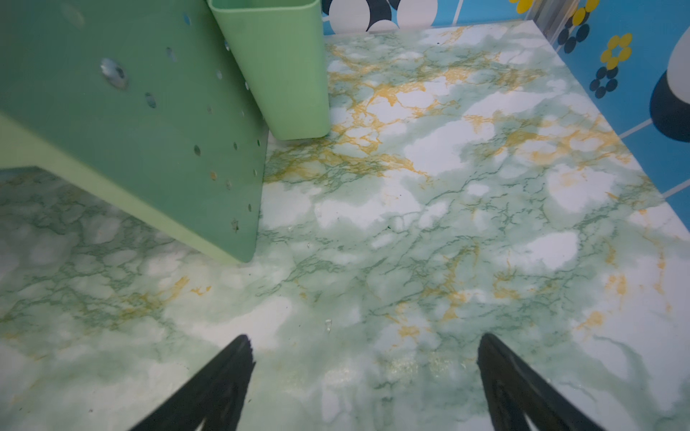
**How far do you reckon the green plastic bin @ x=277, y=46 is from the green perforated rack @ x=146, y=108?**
3.2 inches

